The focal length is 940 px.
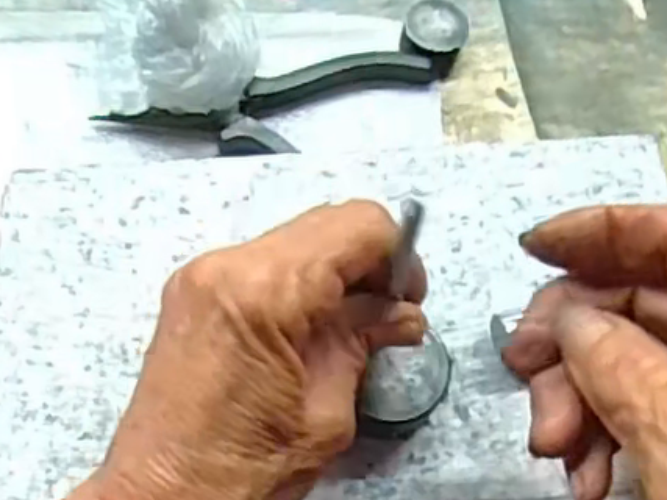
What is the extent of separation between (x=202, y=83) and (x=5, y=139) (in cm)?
9.8

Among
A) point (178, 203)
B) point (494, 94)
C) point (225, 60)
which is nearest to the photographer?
point (178, 203)

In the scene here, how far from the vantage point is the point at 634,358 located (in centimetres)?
22.7

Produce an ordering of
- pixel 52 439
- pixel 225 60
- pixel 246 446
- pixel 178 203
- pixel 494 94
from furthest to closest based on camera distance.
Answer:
pixel 494 94
pixel 225 60
pixel 178 203
pixel 52 439
pixel 246 446

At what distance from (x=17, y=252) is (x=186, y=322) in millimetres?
116

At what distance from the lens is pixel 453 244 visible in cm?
34.3

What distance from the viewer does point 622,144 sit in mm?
370

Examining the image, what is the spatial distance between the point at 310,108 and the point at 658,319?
0.245 m

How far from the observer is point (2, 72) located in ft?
1.459

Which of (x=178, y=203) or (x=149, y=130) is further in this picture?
(x=149, y=130)

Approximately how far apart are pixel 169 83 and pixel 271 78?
5.6cm

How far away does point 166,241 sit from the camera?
1.088ft

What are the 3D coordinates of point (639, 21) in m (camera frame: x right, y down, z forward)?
(0.153, -0.115, 0.499)

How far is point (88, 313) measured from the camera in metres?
0.317

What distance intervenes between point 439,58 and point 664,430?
0.942ft

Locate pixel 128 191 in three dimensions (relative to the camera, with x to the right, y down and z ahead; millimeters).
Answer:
(-75, -21, 339)

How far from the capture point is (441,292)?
335 mm

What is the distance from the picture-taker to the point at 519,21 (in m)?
0.489

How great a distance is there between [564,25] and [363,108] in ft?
0.376

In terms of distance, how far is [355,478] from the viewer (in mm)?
302

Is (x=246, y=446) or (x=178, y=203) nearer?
(x=246, y=446)

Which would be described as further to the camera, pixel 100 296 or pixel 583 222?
pixel 100 296

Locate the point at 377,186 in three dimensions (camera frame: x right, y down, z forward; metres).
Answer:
(0.016, -0.023, 0.351)
